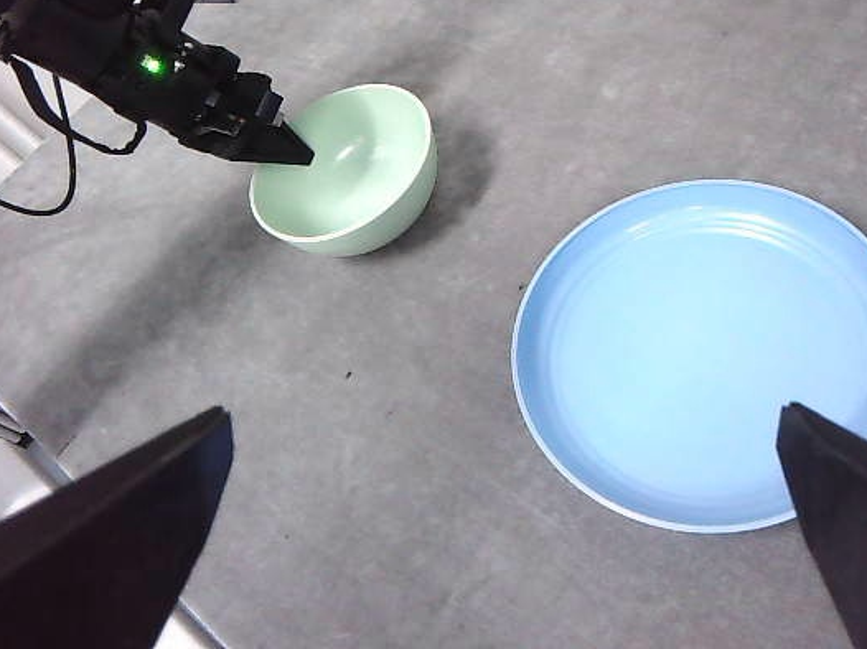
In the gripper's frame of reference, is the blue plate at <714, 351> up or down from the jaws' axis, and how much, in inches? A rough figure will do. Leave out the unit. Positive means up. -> -5
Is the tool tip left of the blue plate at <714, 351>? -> yes
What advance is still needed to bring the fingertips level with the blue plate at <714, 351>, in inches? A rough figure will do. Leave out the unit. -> 10
